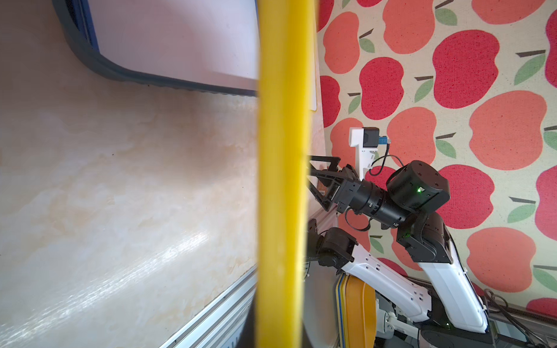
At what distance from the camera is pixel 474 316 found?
40.4 cm

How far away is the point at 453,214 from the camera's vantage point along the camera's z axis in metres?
0.624

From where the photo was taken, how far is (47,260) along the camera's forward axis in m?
0.198

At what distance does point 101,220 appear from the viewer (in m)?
0.231

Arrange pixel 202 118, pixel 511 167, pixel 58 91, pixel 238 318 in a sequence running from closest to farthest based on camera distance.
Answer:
pixel 58 91 → pixel 202 118 → pixel 238 318 → pixel 511 167

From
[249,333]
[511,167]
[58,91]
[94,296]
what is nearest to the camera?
[249,333]

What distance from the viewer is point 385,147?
0.693m

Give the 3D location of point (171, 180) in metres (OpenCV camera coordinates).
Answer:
(-0.160, 0.009, 0.296)

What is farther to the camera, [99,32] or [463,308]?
[463,308]

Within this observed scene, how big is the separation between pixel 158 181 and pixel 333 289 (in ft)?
2.562

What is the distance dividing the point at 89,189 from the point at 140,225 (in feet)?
0.229

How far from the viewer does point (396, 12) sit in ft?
1.988

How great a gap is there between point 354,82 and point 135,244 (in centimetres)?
75.3

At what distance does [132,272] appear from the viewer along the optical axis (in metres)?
0.257

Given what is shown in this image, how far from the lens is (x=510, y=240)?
56.5 centimetres

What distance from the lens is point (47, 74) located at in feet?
0.639

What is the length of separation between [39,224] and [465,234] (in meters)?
0.915

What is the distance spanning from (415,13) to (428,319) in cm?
75.8

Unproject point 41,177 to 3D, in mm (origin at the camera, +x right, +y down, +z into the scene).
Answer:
(-236, 3, 193)

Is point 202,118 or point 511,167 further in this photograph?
point 511,167

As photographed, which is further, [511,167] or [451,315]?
[511,167]

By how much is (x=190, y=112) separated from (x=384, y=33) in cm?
65.9

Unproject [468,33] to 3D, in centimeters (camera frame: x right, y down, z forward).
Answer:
(50.1, -34.9, 53.0)
